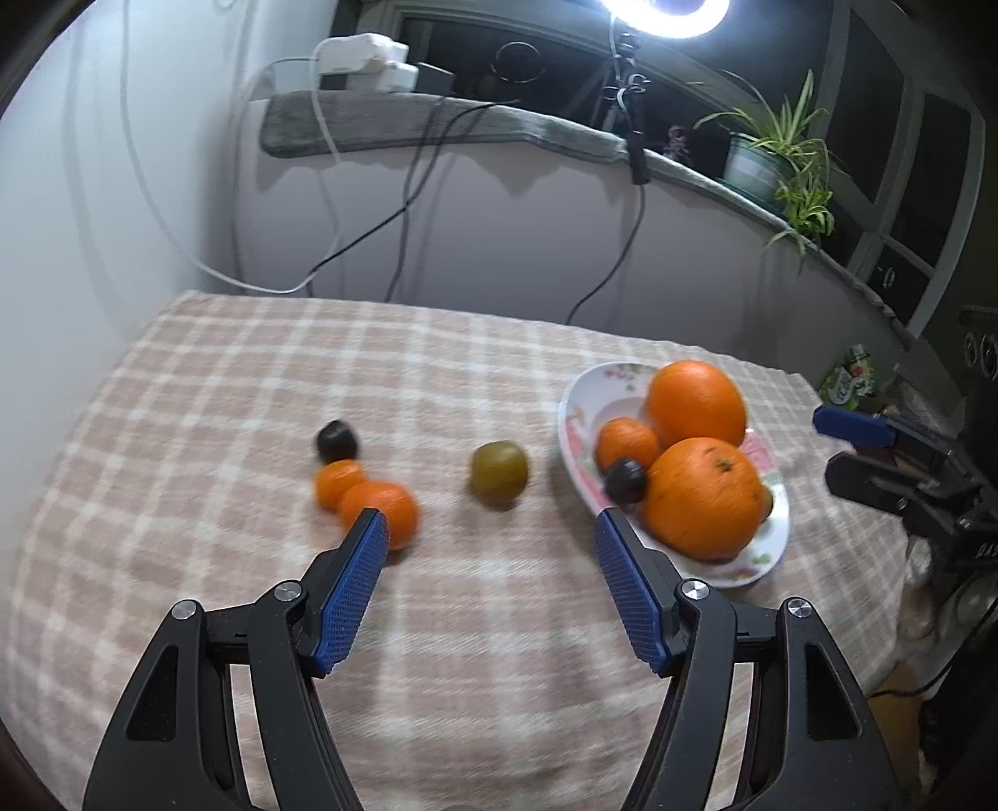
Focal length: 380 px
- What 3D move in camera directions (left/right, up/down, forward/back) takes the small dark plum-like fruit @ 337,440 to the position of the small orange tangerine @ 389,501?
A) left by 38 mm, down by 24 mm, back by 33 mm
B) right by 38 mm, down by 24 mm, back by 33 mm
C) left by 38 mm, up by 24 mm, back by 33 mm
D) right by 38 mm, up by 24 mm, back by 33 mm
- B
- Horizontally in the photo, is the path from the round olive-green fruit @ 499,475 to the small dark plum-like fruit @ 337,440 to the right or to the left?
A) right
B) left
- B
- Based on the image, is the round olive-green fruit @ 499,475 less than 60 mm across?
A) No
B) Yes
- B
